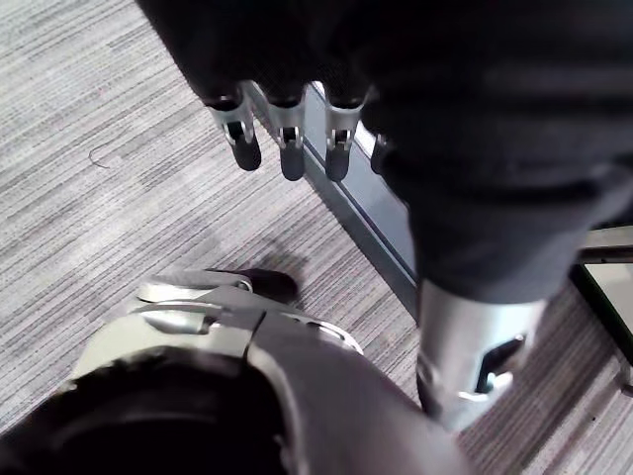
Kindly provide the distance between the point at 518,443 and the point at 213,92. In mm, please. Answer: about 814 mm
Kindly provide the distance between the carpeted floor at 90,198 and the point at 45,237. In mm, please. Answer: about 95 mm
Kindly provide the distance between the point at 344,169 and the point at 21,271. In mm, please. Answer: about 610 mm
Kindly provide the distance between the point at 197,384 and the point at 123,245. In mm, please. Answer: about 513 mm
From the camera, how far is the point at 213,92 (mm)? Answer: about 108 mm
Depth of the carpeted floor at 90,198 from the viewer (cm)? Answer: about 52.7 cm
